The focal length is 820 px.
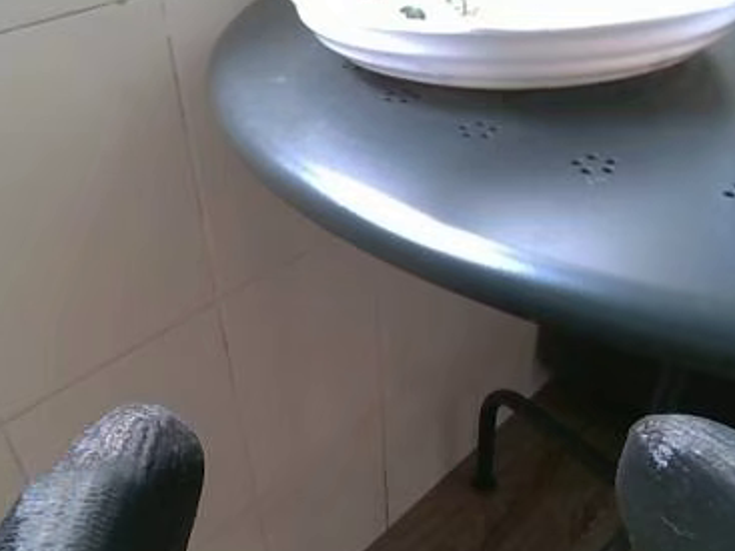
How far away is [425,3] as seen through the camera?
33.0 centimetres

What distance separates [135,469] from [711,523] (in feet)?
0.190

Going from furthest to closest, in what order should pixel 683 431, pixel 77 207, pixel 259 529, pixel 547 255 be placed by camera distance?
pixel 259 529, pixel 77 207, pixel 547 255, pixel 683 431

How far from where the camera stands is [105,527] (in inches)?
2.73

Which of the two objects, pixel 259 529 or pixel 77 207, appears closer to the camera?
pixel 77 207

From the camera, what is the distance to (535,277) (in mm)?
240

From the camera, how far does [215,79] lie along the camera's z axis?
40.8cm

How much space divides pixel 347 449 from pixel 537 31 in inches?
24.79

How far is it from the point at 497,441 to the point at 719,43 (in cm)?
82.4

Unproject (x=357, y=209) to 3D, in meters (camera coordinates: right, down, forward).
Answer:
(-0.004, -0.022, 0.287)

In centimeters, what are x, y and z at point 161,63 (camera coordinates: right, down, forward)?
(-13.2, -13.5, 53.5)

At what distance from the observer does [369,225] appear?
282mm

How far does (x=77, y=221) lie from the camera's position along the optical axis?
1.722ft

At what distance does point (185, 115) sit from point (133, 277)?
0.386 feet

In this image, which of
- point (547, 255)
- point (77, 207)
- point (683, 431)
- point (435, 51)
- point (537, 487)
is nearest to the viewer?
point (683, 431)

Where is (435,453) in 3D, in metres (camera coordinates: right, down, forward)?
(0.087, 0.229, 1.021)

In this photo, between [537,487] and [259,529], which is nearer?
[259,529]

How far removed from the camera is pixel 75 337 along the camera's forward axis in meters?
0.552

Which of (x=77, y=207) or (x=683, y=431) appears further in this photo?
(x=77, y=207)

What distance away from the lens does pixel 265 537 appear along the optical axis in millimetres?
812

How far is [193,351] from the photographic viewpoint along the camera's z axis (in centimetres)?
64.9

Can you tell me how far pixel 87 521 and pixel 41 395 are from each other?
0.519 metres

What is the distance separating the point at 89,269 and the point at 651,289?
0.414 m
